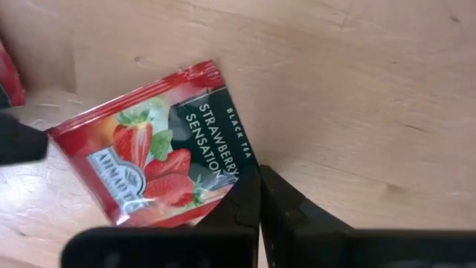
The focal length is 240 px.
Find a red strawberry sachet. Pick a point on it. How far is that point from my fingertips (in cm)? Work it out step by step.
Where the fingertips would meet: at (260, 174), depth ≈ 10.9 cm
Red strawberry sachet: at (156, 148), depth ≈ 9.8 cm
Forward = object depth - fingertip depth = 9.8 - 10.9 = -1.1 cm
Right of the fingertips ≈ -4.4 cm
Down from the fingertips ≈ -1.2 cm
Distance = sqrt(forward^2 + right^2 + down^2) = sqrt((-1.1)^2 + (-4.4)^2 + (-1.2)^2) = 4.7 cm
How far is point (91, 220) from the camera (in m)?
0.139
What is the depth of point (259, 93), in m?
0.092
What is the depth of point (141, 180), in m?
0.102
